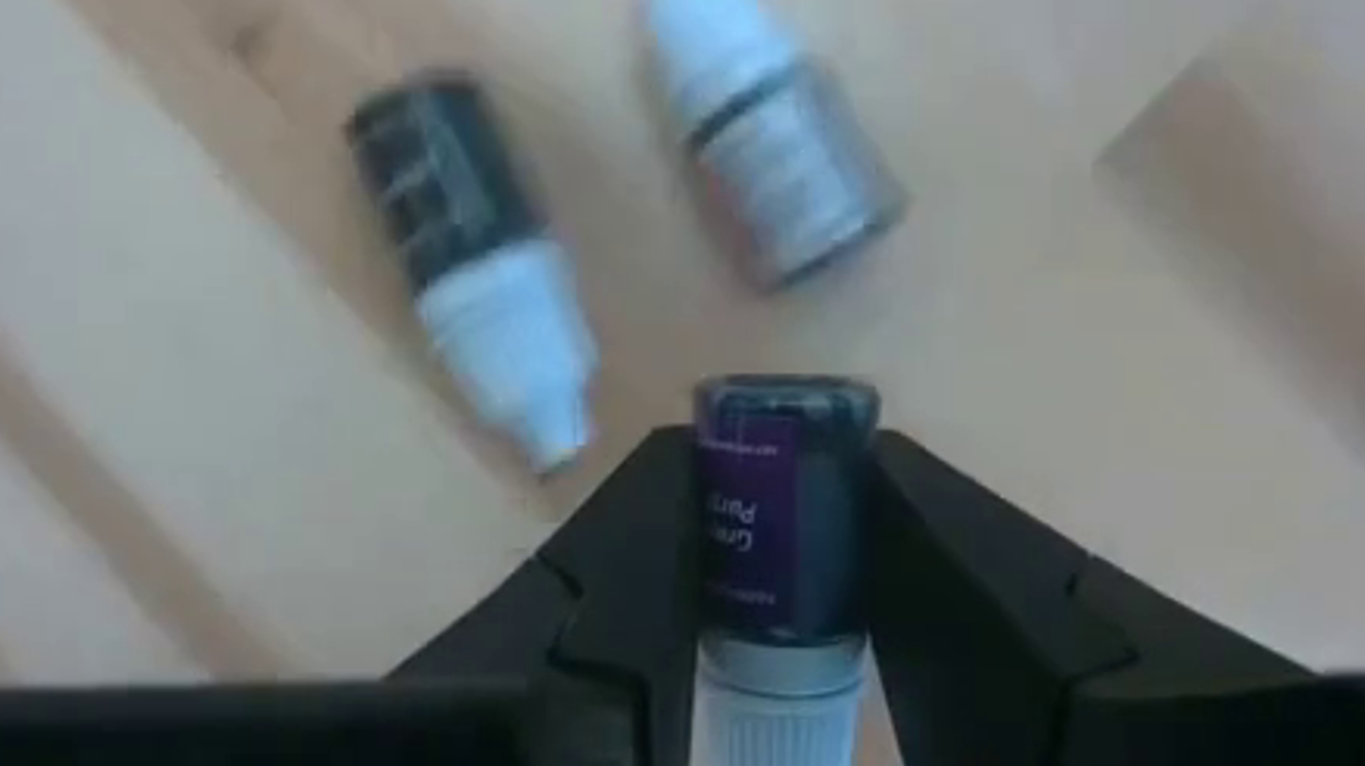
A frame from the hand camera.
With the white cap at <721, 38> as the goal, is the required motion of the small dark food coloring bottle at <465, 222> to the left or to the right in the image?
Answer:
right
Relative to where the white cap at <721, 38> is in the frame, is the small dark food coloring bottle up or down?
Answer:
down
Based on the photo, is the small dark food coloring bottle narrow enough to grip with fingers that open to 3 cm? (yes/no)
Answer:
yes
